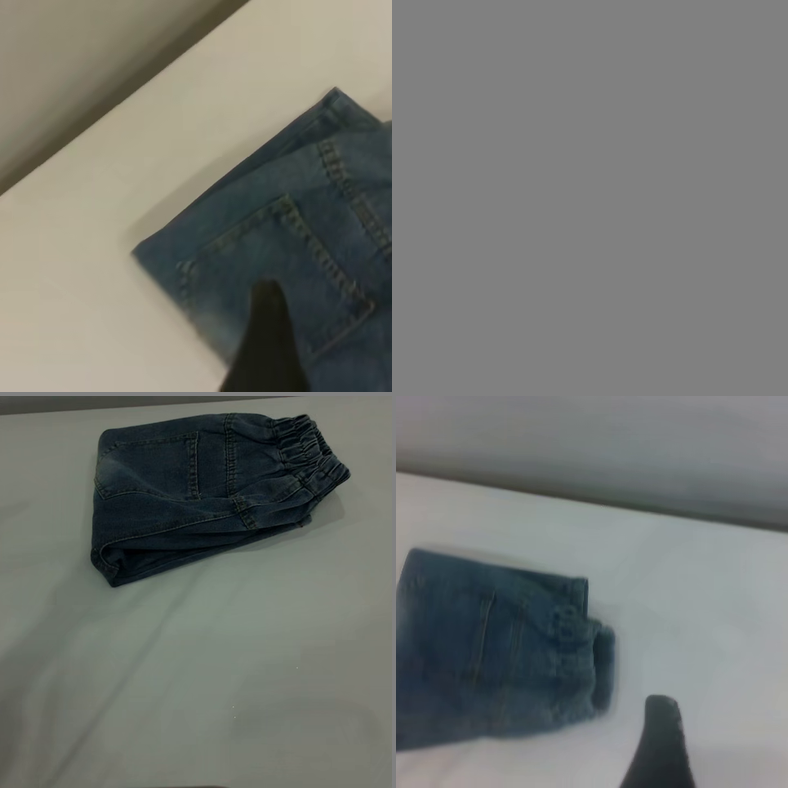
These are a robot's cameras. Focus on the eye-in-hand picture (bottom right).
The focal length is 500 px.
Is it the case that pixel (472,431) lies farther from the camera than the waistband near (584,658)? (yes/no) yes
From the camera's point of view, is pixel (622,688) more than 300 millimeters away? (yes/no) yes
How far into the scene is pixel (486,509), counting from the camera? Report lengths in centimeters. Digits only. 70.0
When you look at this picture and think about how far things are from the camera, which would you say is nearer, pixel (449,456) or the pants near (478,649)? pants near (478,649)
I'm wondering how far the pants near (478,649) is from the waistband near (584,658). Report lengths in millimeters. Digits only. 125
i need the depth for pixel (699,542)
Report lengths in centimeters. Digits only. 65.2
